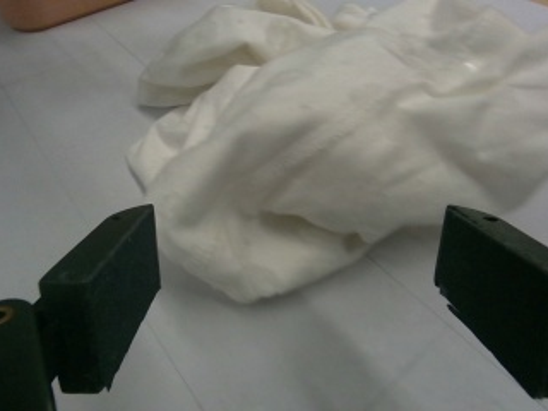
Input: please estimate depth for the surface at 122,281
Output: 7.3 centimeters
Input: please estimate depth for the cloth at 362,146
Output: 13.0 centimeters
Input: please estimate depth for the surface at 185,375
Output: 13.9 centimeters
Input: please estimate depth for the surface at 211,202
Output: 13.5 centimeters
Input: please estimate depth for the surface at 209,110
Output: 17.9 centimeters
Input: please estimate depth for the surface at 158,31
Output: 30.5 centimeters
